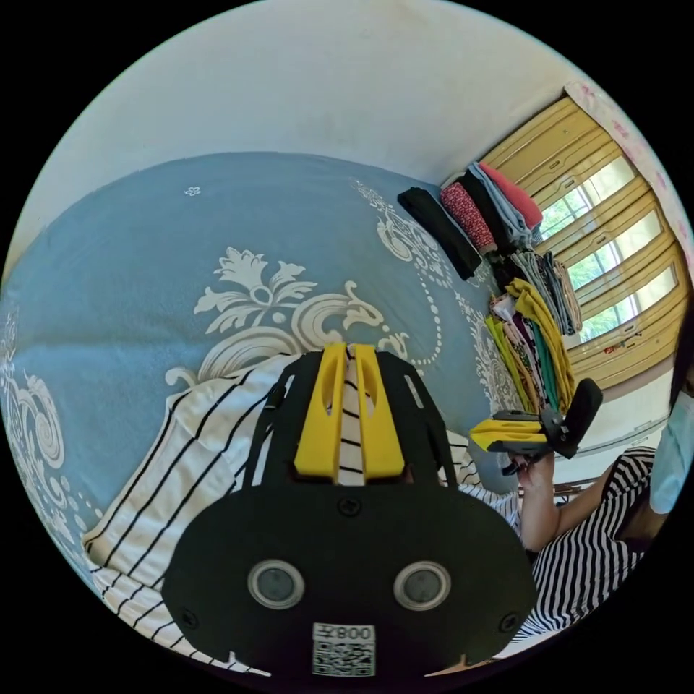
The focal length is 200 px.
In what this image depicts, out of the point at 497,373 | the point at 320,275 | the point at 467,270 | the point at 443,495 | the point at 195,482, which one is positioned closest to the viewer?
the point at 443,495

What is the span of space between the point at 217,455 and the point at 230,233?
25.5 cm

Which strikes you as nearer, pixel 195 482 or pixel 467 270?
pixel 195 482

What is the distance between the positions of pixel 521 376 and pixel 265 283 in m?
0.698

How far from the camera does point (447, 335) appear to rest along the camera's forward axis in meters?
0.374

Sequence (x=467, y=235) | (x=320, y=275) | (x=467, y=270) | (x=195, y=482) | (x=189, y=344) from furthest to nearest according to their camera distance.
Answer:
(x=467, y=235)
(x=467, y=270)
(x=320, y=275)
(x=189, y=344)
(x=195, y=482)

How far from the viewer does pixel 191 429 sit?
12.7 cm

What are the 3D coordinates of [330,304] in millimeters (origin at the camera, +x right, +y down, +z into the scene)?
(-25, -62, 255)

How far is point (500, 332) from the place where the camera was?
1.596 feet

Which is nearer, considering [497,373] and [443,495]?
[443,495]

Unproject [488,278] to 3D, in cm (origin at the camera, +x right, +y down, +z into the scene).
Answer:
(58.1, -31.4, 70.6)

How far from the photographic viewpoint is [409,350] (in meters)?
0.303

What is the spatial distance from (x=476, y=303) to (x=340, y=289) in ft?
1.496

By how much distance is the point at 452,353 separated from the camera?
1.192 ft

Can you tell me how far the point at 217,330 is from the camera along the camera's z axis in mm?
174

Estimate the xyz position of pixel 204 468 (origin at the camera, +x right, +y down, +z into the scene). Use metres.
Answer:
(-0.121, 0.096, 0.127)

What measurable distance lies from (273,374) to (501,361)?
597mm

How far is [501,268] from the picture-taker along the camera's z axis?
768 mm

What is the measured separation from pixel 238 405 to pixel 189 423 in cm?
4.6

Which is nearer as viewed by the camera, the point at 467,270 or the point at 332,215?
the point at 332,215

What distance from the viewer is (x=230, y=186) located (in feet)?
0.744

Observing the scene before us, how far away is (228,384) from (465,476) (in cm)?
35.5

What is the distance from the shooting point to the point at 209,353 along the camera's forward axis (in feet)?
0.539
